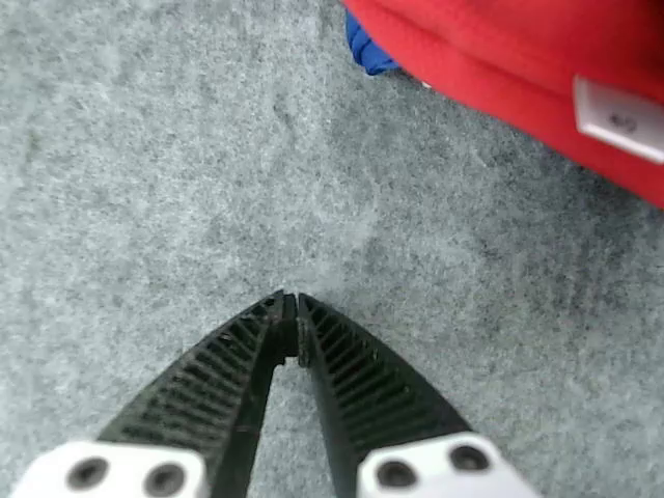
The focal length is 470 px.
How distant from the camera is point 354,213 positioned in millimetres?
167

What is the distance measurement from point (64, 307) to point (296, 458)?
95mm

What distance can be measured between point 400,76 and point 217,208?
80mm

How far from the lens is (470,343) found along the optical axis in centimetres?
16.7

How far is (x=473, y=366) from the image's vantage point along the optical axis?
16.7 centimetres

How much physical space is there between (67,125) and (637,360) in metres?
0.22

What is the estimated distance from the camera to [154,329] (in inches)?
6.44

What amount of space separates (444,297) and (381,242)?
30 millimetres

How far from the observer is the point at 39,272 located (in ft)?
0.54

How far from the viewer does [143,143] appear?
165 millimetres

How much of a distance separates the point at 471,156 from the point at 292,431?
0.377ft

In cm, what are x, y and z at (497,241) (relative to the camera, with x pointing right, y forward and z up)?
(6.1, 16.8, 0.2)

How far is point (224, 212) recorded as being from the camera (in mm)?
165

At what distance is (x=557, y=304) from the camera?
0.551 ft

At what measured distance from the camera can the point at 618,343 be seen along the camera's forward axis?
16.8 cm

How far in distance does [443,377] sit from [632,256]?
79 millimetres

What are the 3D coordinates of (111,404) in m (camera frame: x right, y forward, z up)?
(-0.074, 0.164, -0.054)

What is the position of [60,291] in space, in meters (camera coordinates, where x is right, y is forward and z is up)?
(-0.091, 0.163, -0.015)
